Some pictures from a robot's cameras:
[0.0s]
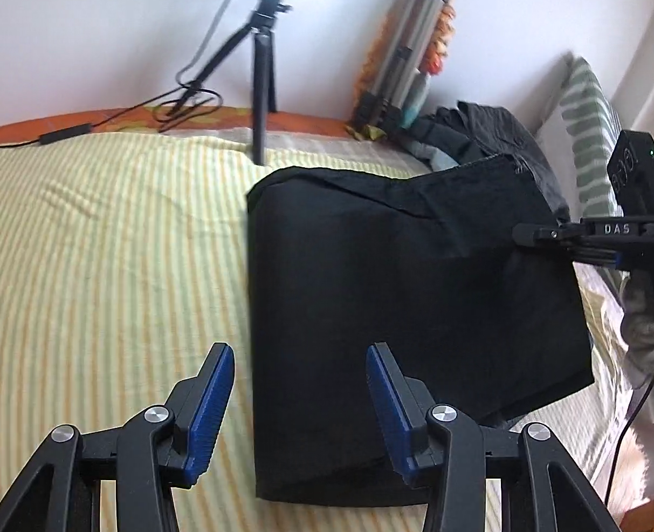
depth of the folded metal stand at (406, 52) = 41.0 centimetres
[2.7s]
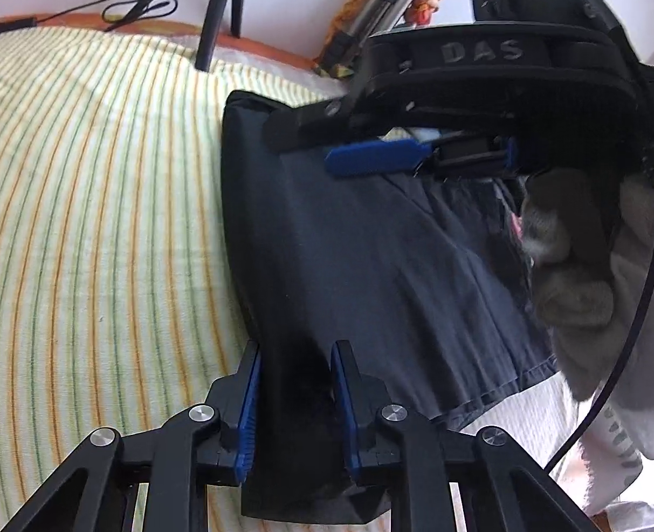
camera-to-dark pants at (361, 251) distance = 20.4 centimetres
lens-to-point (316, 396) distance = 12.2 centimetres
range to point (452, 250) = 25.9 centimetres
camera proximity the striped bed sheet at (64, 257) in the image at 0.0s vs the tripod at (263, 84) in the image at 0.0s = the striped bed sheet
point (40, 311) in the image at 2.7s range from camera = 9.8 centimetres
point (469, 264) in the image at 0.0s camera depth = 24.7 centimetres
